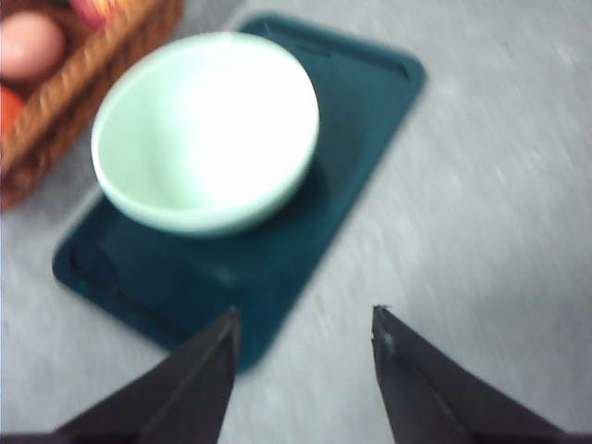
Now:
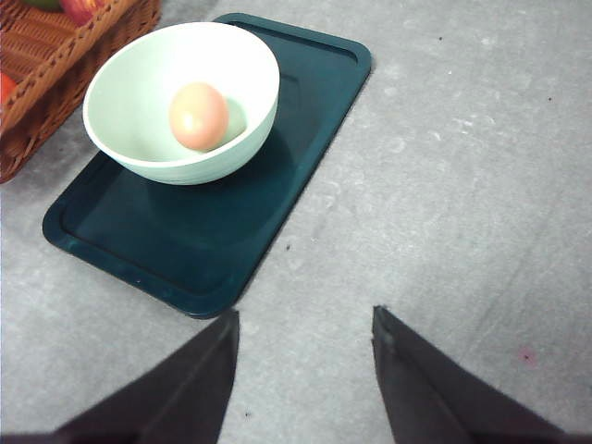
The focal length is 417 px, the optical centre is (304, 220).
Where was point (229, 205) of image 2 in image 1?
[255, 248]
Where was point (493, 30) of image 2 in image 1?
[571, 40]
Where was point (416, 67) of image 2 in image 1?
[477, 84]
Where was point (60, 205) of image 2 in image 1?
[72, 237]
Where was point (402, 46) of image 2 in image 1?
[461, 56]
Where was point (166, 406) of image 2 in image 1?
on the gripper
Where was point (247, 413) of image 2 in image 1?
out of view
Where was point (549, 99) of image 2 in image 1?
out of view
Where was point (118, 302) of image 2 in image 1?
[131, 356]
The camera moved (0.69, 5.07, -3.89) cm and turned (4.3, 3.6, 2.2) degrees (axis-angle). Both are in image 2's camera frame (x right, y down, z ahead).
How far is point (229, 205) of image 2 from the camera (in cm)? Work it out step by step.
In image 1: (255, 248)
Lens distortion: small
Without the rotation = (255, 248) rotated by (-4.3, -3.6, -2.2) degrees = (229, 282)
Shift in y = 282 - 205 = 77 px
Pixels from centre = 282 - 220 = 62 px
Depth = (focal length * move down - pixels from centre * move ahead) / shift = (417 * 5.07 - 62 * (-3.89)) / 77 = (2114.19 - (-241.18)) / 77 = 2355.37 / 77 = 30.6 cm
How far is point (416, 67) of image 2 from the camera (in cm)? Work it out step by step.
In image 1: (477, 84)
Lens distortion: small
Without the rotation = (477, 84) rotated by (-4.3, -3.6, -2.2) degrees = (439, 115)
Shift in y = 115 - 67 = 48 px
Pixels from centre = 115 - 220 = -105 px
Depth = (focal length * move down - pixels from centre * move ahead) / shift = (417 * 5.07 - (-105) * (-3.89)) / 48 = (2114.19 - 408.45) / 48 = 1705.74 / 48 = 35.5 cm
